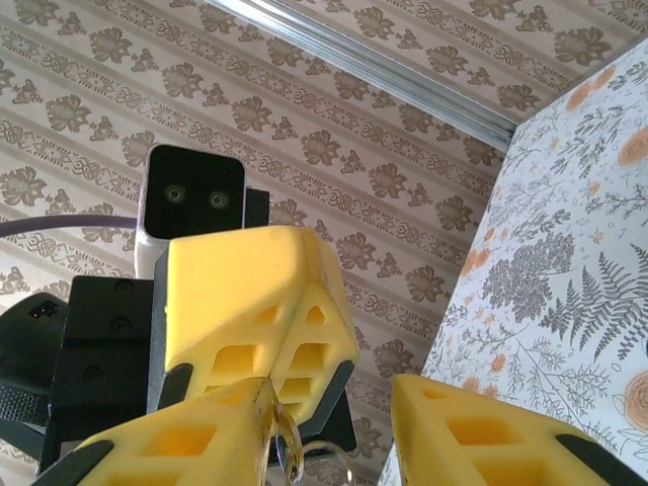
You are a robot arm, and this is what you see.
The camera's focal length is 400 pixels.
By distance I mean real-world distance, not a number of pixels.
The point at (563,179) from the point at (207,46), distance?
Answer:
roughly 24.4 inches
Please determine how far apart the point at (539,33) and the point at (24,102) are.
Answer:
roughly 31.9 inches
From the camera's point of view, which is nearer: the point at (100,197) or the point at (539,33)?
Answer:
the point at (539,33)
